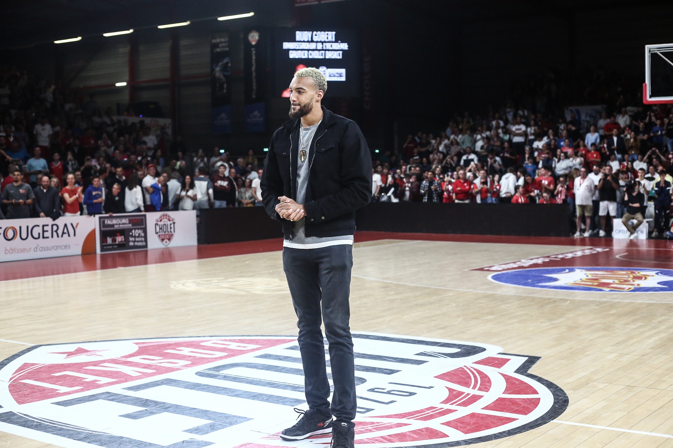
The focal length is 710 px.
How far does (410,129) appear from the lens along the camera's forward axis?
2800 centimetres

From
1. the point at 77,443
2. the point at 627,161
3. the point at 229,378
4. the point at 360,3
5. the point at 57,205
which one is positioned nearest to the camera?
the point at 77,443

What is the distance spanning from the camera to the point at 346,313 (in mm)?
3846

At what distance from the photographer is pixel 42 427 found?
4.37 meters

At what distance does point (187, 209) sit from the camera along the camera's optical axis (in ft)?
60.5

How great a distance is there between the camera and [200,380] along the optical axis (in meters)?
5.39

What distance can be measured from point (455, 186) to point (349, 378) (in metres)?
17.7

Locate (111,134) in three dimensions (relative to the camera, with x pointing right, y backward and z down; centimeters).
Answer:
(-758, -2397, -303)

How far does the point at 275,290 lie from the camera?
10211mm

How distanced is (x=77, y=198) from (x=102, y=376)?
11.2 meters

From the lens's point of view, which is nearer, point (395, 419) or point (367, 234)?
point (395, 419)

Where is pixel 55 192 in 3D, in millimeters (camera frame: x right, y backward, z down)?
(-6058, -15352, -674)

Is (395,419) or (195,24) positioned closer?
(395,419)

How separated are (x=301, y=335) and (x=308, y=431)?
1.76 ft

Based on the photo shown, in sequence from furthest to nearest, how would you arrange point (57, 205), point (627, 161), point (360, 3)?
1. point (360, 3)
2. point (627, 161)
3. point (57, 205)

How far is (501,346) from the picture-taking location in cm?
644

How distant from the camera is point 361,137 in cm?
394

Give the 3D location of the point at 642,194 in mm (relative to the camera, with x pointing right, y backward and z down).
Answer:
(7636, -17750, -738)

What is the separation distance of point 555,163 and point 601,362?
1550cm

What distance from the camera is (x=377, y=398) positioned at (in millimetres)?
4844

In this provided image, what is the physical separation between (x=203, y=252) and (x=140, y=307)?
739 cm

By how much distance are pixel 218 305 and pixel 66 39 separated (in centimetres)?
2411
